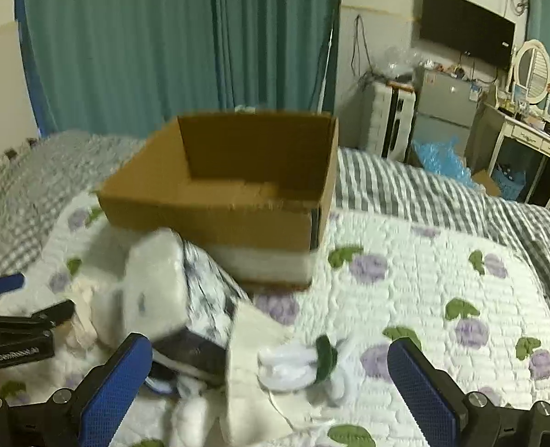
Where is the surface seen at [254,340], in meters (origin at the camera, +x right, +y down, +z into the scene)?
(-0.015, 0.082, 0.187)

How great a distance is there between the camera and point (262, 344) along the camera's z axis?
19.3 centimetres

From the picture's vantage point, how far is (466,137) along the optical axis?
145.8 centimetres

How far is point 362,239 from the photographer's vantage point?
0.340m

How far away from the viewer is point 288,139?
36.3 cm

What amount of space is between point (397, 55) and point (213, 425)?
6.539ft

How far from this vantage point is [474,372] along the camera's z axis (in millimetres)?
199

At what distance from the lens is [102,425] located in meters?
0.057

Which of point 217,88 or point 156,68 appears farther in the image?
point 217,88

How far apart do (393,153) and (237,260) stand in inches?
66.46

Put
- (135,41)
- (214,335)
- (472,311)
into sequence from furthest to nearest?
1. (135,41)
2. (472,311)
3. (214,335)

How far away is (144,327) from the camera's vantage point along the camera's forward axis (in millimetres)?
142

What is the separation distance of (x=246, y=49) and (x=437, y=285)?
2193 millimetres

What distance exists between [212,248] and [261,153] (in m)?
0.188

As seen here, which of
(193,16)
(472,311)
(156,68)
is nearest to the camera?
(472,311)

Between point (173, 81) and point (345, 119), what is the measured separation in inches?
49.44

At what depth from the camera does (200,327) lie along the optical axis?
152 mm

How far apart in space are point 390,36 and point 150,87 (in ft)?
5.212

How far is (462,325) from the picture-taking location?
242mm

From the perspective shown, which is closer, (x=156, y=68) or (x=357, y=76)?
(x=156, y=68)

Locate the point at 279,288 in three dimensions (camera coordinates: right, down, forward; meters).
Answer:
(0.005, 0.066, 0.280)

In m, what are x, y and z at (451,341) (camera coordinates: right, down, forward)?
(0.182, 0.114, 0.229)

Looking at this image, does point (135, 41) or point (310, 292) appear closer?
point (310, 292)
